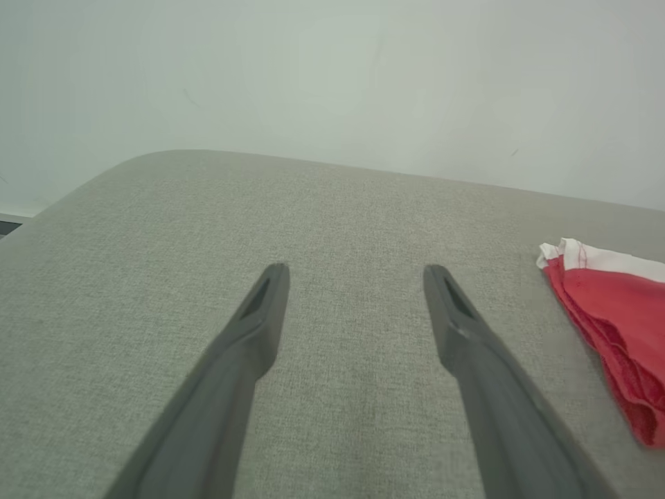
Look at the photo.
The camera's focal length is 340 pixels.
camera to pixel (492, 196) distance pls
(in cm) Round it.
Approx. 39 centimeters.
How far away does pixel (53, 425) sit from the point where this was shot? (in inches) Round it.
Approx. 6 inches.
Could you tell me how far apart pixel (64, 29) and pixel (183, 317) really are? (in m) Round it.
Approx. 0.63 meters.
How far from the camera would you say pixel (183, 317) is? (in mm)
Approx. 216 millimeters.
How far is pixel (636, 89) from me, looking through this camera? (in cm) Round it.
Approx. 52 centimeters.
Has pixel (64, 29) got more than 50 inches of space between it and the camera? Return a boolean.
False
